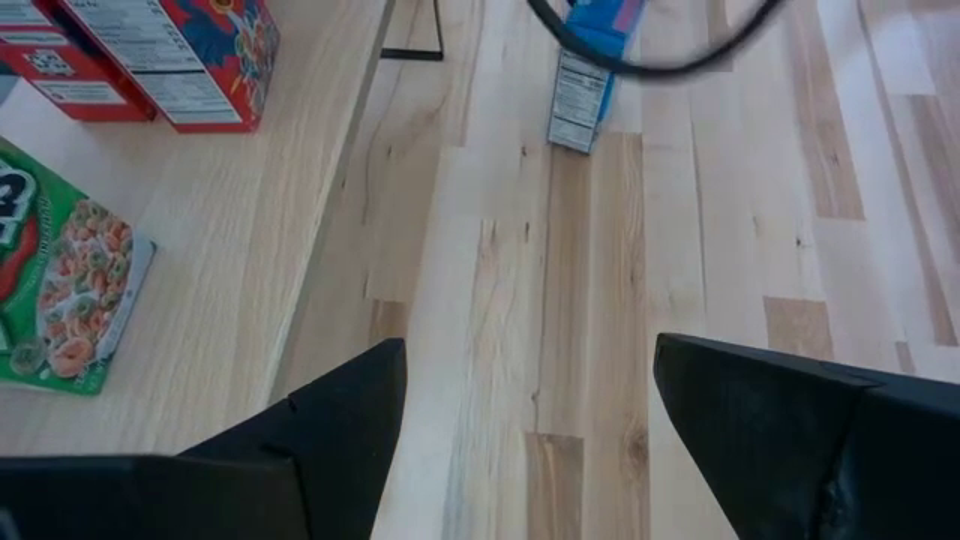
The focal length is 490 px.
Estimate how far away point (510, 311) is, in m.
0.363
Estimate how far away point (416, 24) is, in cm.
49.1
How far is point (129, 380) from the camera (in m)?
0.199
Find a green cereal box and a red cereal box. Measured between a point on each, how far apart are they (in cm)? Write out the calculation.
Green cereal box: at (75, 255), depth ~ 18.2 cm
Red cereal box: at (191, 45), depth ~ 20.1 cm
Gap across the image ~ 9.4 cm
Depth gap = 20.1 - 18.2 = 1.9 cm
Distance = sqrt(gap across the image**2 + depth gap**2) = sqrt(9.4**2 + 1.9**2) = 9.6 cm
